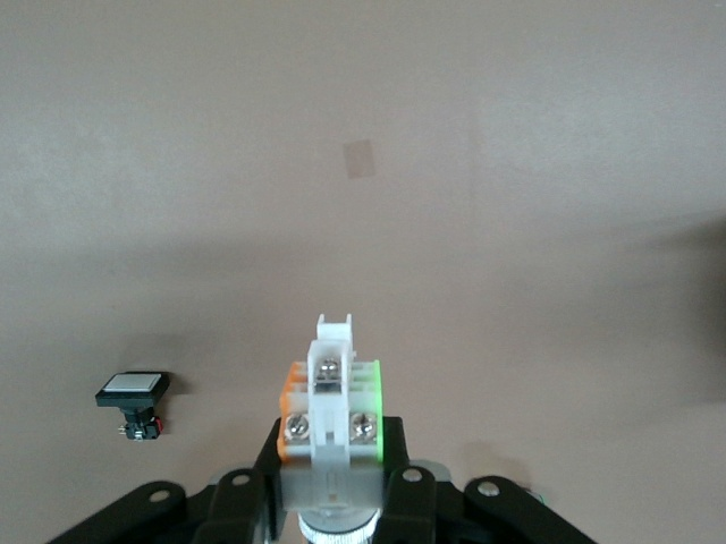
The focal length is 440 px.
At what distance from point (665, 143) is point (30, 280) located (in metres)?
0.561

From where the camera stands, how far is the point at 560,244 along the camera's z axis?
38.4 cm

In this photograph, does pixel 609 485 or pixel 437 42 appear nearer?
pixel 437 42

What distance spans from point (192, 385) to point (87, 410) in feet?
0.337

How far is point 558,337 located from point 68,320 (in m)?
0.443

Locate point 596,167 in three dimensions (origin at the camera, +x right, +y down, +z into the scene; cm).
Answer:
(19.5, -9.4, 37.2)

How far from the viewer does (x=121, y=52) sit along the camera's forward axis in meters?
0.348

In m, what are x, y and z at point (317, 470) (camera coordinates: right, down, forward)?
(-0.014, 0.055, 0.124)

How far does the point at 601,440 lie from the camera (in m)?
0.423

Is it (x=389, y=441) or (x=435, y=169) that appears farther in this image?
(x=435, y=169)

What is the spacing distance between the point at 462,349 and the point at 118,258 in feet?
1.033

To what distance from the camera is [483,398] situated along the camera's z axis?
412 mm

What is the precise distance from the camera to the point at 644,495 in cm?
43.5

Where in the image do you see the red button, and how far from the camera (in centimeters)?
(135,392), 37.1 centimeters

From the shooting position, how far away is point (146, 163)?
1.196 ft

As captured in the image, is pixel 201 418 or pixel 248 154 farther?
pixel 201 418

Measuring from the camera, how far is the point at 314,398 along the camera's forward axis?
0.121m

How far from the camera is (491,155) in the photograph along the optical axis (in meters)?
0.368
